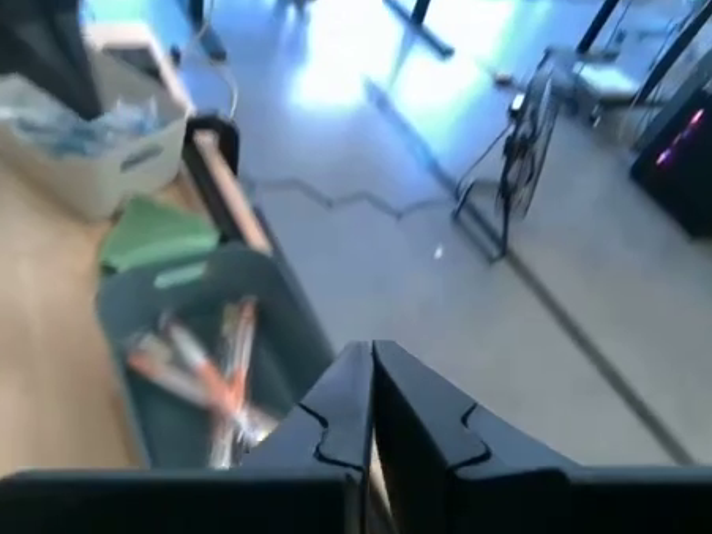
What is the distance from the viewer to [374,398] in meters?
0.084

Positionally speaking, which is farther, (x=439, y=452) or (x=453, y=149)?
(x=453, y=149)

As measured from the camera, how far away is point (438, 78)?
2743mm

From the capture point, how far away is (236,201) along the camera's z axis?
1.768 ft

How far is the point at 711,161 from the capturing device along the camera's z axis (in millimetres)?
2296

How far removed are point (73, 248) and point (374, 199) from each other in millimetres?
1549

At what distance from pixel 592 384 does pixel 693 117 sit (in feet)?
4.739

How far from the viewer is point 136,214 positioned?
48.9cm

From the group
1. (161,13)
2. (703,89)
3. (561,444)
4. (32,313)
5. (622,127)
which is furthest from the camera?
(622,127)

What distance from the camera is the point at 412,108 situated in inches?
97.23

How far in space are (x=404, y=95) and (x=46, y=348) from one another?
237.5 cm

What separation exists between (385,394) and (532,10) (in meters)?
4.363

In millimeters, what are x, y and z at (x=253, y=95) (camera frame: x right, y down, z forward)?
(-450, -747, 2204)

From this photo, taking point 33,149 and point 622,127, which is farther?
point 622,127

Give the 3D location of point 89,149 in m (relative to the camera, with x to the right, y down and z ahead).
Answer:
(-0.273, -0.121, 0.506)

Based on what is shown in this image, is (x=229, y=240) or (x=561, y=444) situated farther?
(x=561, y=444)

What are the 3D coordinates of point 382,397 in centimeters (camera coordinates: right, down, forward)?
(0.4, 2.2, 8.6)

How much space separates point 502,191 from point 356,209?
1.697 feet

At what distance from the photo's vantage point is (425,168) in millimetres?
2174

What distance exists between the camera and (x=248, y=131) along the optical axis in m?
2.030

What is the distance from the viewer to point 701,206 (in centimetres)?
235.3

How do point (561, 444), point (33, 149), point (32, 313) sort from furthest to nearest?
point (561, 444) > point (33, 149) > point (32, 313)

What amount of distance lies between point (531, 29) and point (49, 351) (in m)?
3.853
